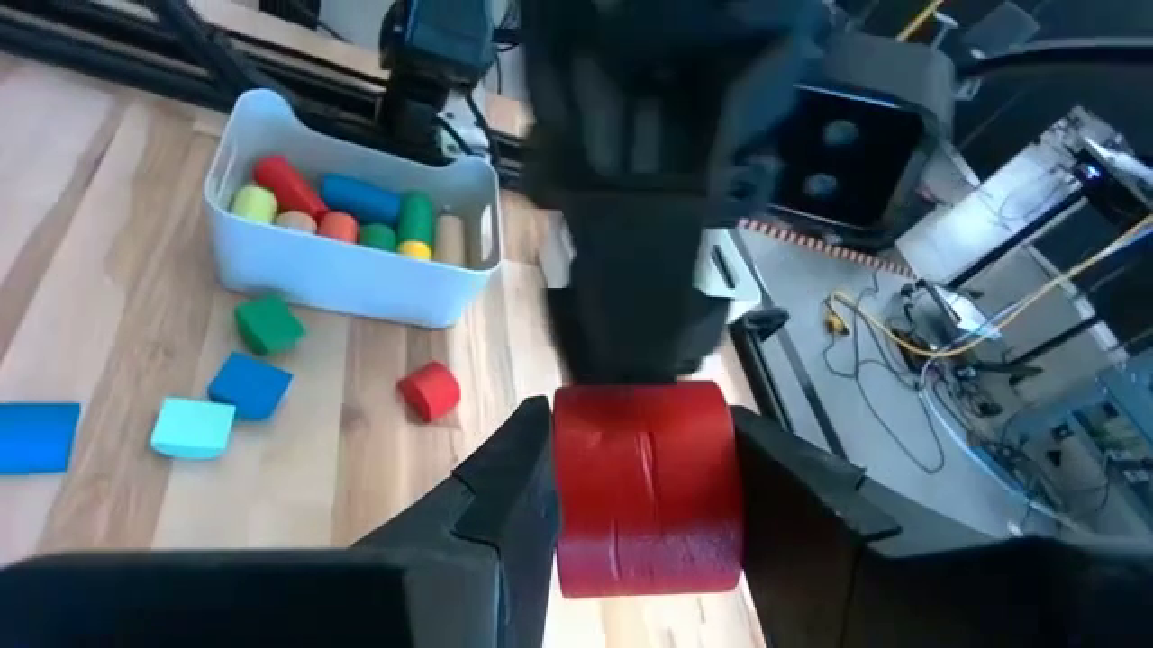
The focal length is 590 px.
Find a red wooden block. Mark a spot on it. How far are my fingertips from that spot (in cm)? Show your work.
Where the fingertips would meet: at (640, 427), depth ~ 10.9 cm
Red wooden block: at (647, 486), depth ~ 9.1 cm
Forward = object depth - fingertip depth = 9.1 - 10.9 = -1.8 cm
Right of the fingertips ~ -0.1 cm
Down from the fingertips ~ 0.6 cm
Straight-line distance = sqrt(forward**2 + right**2 + down**2) = sqrt((-1.8)**2 + (-0.1)**2 + 0.6**2) = 1.9 cm
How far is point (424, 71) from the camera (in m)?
0.508
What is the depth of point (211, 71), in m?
0.460
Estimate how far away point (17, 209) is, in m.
0.370
